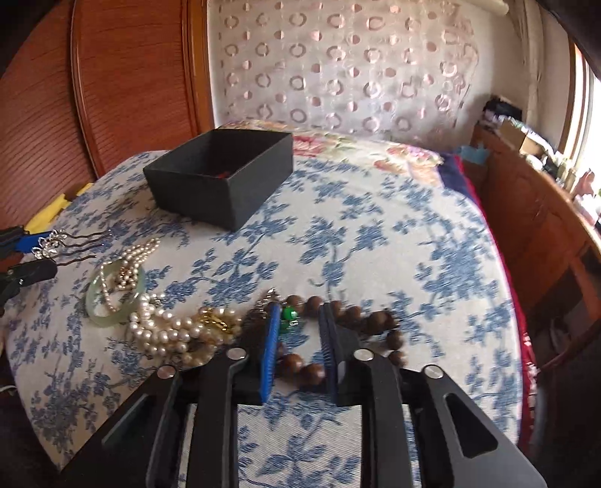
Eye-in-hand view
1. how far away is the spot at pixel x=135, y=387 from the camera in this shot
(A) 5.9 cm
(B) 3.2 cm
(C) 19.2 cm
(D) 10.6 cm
(D)
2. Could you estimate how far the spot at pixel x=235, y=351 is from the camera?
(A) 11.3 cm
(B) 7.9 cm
(B)
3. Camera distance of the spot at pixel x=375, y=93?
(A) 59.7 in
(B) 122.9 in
(A)
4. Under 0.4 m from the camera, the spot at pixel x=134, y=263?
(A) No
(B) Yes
(B)
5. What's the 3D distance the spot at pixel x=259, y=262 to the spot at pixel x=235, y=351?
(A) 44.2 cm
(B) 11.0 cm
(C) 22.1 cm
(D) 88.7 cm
(B)
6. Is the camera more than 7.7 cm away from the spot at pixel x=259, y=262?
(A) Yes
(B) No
(A)
